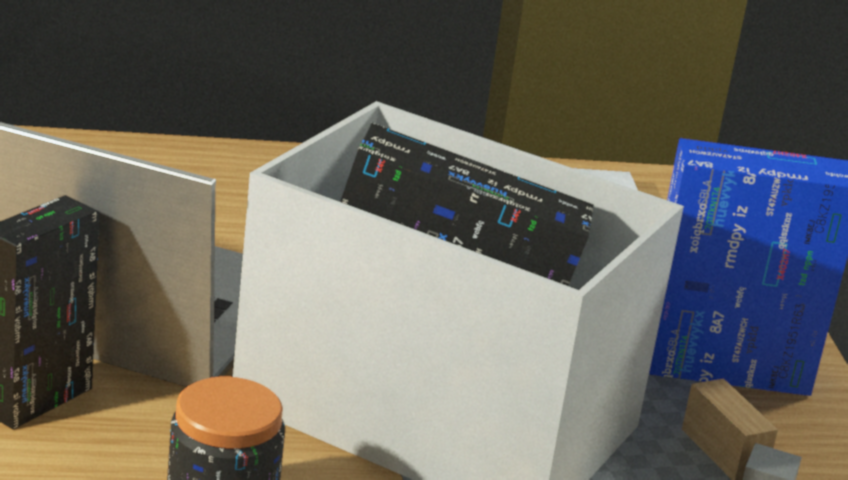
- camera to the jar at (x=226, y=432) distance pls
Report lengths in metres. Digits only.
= 1.35
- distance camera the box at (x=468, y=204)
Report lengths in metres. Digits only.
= 1.47
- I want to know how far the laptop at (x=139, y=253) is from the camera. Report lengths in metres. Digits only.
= 1.52
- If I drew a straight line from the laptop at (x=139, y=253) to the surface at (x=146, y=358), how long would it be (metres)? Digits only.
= 0.11
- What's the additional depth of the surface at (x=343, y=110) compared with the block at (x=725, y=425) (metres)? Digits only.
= 2.10
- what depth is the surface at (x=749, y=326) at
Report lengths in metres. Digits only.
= 1.66
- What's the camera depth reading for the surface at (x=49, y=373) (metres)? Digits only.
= 1.51
